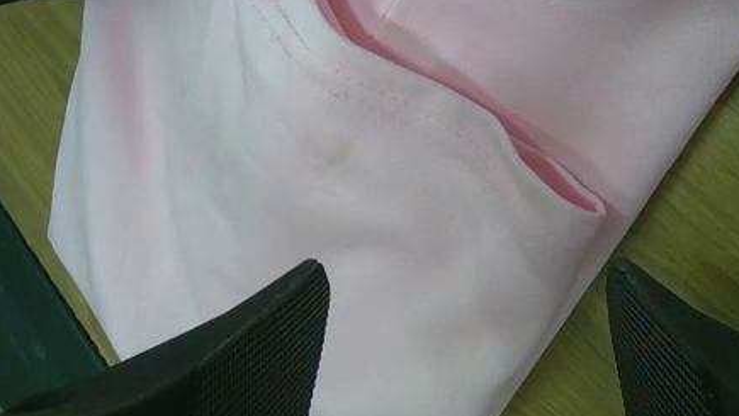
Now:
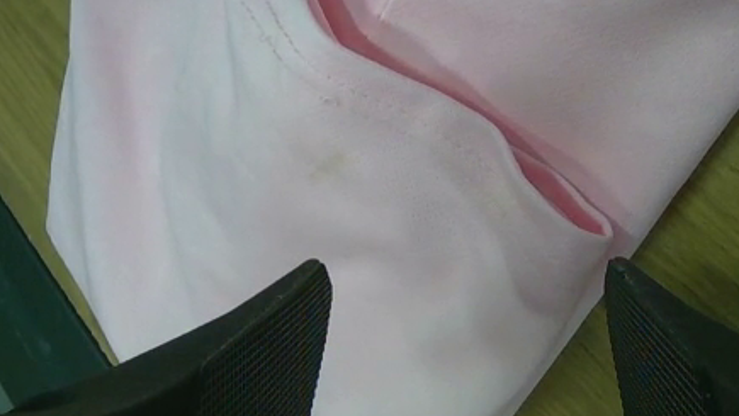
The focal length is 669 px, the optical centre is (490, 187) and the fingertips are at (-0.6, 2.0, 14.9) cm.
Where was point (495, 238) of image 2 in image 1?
[495, 221]
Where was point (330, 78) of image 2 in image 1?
[339, 73]
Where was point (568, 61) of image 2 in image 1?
[565, 57]
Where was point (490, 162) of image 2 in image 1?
[489, 149]
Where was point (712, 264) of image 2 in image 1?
[711, 261]
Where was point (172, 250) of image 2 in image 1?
[176, 248]
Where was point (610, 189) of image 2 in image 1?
[602, 172]
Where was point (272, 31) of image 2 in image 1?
[283, 30]
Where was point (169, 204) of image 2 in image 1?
[175, 203]
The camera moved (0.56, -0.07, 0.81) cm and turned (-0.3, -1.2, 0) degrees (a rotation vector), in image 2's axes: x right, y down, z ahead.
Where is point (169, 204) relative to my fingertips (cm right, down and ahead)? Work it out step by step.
Same point in image 1: (175, 203)
Lens distortion: small
Corrected for the turn = (175, 203) rotated by (0.3, 1.2, 0) degrees = (192, 199)
Disparity in x = 192 - 169 = 23 px
Pixels from centre = 192 - 490 = -298 px
Depth = (focal length * move right - pixels from centre * move ahead) / disparity = (669 * 0.56 - (-298) * 0.81) / 23 = (374.64 - (-241.38)) / 23 = 616.02 / 23 = 26.8 cm
Right of the camera = (x - centre x) * depth / focal length = (169 - 490) * 26.8 / 669 = -12.9 cm
Down from the camera = (y - centre y) * depth / focal length = (204 - 187) * 26.8 / 669 = 0.7 cm
From the fingertips = (right, down, depth) - fingertips = (-12.9, 0.7, 26.8) - (-0.6, 2.0, 14.9) = (-12.3, -1.3, 11.9) cm
If I closed now, would that point be between the fingertips? no
